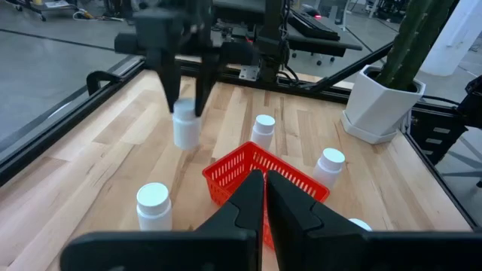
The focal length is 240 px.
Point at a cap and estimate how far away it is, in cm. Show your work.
Location: (153, 193)
Edge pixels: (150, 183), (155, 214)
Span in pixels = sqrt((155 - 150)^2 + (214 - 183)^2) = 31 px
True span ≈ 3.8 cm
Distance from the camera = focal length * true span / span in pixels = 240 * 3.8 / 31 = 29.4 cm
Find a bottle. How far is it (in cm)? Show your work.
Location: (154, 208)
Edge pixels: (137, 207), (171, 206)
Span in pixels = sqrt((171 - 137)^2 + (207 - 206)^2) = 34 px
True span ≈ 3.8 cm
Distance from the camera = focal length * true span / span in pixels = 240 * 3.8 / 34 = 26.8 cm
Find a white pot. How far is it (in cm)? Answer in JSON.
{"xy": [379, 105], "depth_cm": 50.3}
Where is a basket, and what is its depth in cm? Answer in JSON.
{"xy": [227, 172], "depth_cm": 38.5}
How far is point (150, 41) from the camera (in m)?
0.258
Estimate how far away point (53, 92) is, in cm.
209.8
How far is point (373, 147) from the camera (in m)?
0.550
